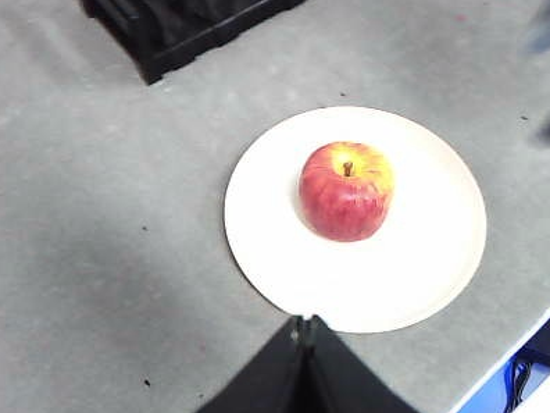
Operator: The apple vs the plate at (385, 282): which one is larger in actual size?
Robot: the plate
Operator: To reach the plate at (385, 282), which vertical direction in the picture must the apple travel?
Robot: down
Operator: Which way sideways should the plate at (385, 282) move so that it sits halfway across the photo horizontally?
Robot: left
